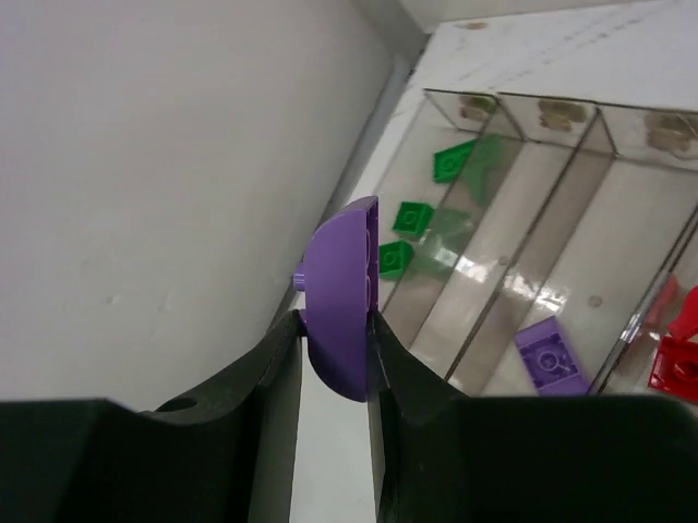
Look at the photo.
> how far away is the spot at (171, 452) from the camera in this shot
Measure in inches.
1.9
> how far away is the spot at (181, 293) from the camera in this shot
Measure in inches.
20.3
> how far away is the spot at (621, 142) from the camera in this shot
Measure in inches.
12.0
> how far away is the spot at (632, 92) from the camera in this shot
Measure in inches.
13.1
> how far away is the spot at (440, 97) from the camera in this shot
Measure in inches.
15.4
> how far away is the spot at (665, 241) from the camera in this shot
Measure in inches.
11.2
